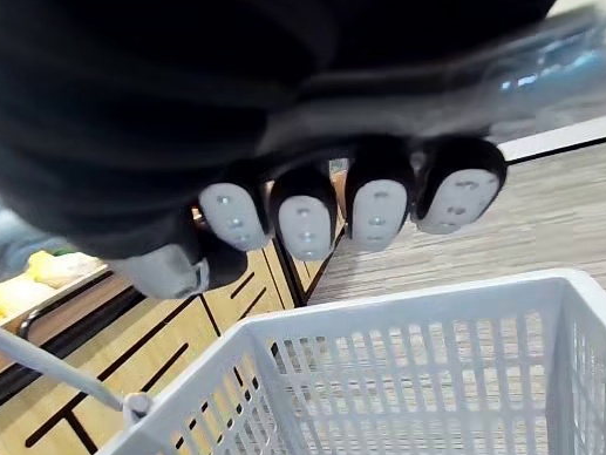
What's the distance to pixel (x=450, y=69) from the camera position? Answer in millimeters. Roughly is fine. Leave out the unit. 63
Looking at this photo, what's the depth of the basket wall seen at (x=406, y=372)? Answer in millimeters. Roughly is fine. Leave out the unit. 280
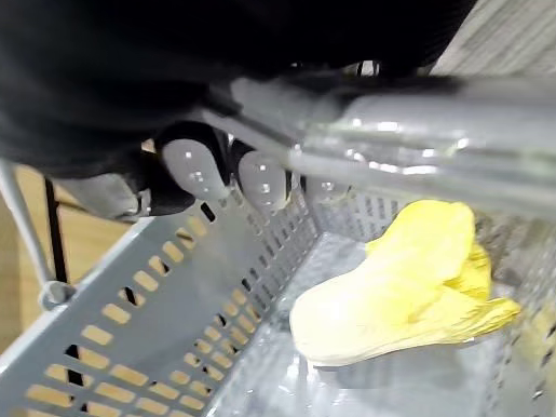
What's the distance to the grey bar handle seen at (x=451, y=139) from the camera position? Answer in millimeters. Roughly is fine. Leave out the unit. 50
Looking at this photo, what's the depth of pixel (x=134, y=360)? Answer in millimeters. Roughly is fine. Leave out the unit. 206
